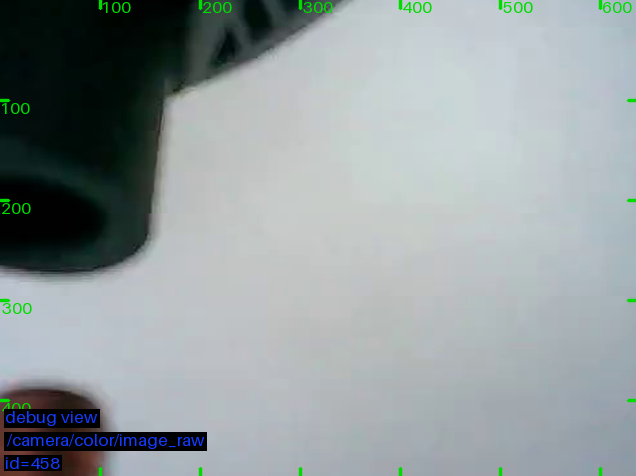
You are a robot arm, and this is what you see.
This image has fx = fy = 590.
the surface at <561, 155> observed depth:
0.325 meters.
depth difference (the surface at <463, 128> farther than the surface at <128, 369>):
0.093 meters.
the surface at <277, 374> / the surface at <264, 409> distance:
0.017 meters.
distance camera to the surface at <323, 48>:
0.336 meters.
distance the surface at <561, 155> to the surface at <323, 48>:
0.142 meters.
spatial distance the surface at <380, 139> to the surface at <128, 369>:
0.187 meters.
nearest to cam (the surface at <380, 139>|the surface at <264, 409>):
The surface at <264, 409>.
